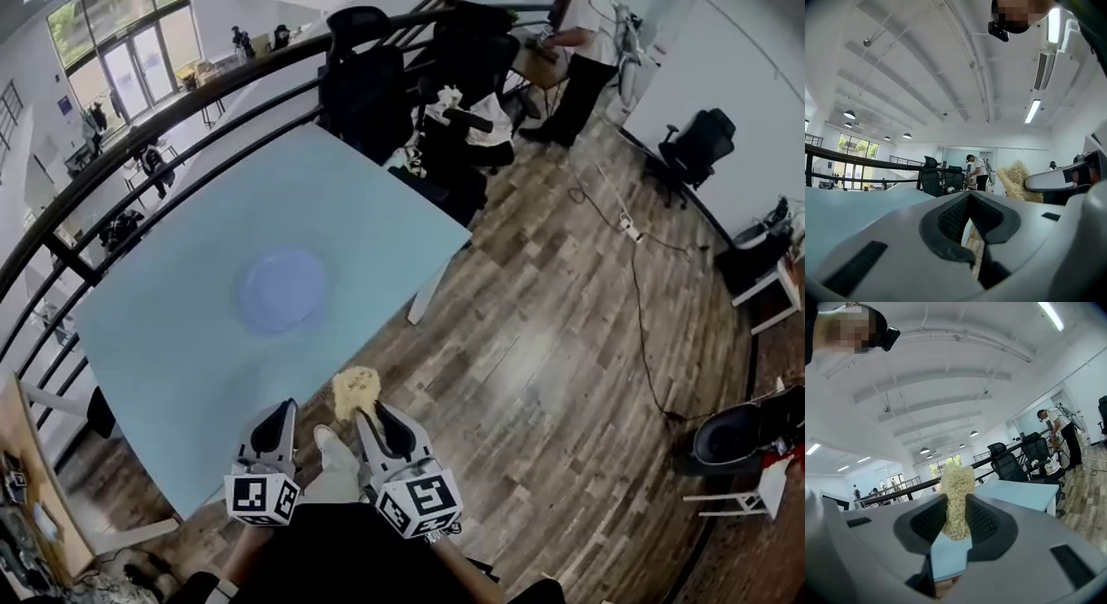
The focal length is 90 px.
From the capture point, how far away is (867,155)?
5249mm

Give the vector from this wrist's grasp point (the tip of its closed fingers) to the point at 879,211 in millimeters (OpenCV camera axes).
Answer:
(-449, 332, 253)

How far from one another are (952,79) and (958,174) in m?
2.96

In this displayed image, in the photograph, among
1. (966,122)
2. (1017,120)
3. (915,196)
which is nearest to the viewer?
(915,196)

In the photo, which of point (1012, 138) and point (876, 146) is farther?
point (876, 146)

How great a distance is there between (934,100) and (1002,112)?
10.129 ft

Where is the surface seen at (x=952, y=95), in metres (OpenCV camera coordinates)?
(-0.100, -2.196, 3.142)

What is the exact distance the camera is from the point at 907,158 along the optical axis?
600.5cm

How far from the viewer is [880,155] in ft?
18.89

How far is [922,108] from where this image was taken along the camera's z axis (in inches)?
163.50

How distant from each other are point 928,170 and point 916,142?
17.570 feet

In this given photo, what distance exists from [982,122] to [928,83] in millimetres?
3188

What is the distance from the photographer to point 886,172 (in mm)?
6009

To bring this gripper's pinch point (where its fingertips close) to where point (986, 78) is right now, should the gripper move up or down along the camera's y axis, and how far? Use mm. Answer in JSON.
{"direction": "up", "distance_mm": 1946}

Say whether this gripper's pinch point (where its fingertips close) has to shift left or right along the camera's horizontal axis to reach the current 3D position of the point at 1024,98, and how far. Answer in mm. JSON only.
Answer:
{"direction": "right", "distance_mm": 2416}

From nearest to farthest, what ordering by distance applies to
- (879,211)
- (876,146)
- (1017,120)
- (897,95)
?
(879,211) < (897,95) < (1017,120) < (876,146)

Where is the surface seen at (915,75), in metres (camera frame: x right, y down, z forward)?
(-1.385, -2.645, 2.257)

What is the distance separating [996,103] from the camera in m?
2.94

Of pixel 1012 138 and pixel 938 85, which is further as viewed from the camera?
pixel 1012 138

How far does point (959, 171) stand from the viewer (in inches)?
86.44

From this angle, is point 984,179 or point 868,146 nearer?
point 984,179

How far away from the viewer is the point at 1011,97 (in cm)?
254.1

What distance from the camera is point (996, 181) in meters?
3.78

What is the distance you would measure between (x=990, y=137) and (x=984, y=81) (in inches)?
104.86

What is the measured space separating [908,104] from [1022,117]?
5558 millimetres

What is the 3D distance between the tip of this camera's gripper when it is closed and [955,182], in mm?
2058

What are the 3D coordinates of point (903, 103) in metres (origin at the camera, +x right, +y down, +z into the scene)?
(-2.712, -2.461, 3.737)
